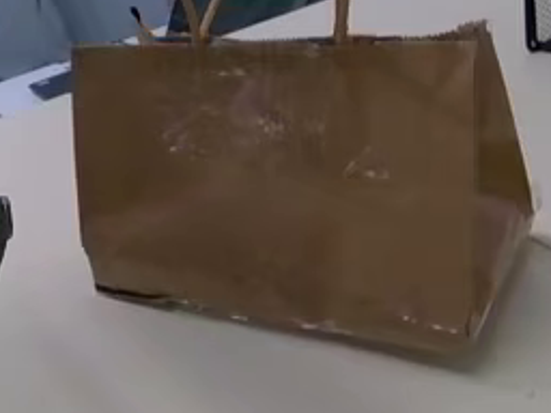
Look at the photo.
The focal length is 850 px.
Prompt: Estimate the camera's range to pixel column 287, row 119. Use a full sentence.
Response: The estimated depth of pixel column 287, row 119 from the camera is 0.355 metres.

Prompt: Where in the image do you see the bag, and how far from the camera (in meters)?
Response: column 285, row 175, 0.365 metres

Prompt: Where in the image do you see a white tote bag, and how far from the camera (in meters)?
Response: I don't see any white tote bag in this image.

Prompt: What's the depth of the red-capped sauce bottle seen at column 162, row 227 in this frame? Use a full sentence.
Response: I don't see the red-capped sauce bottle anywhere in the frame.

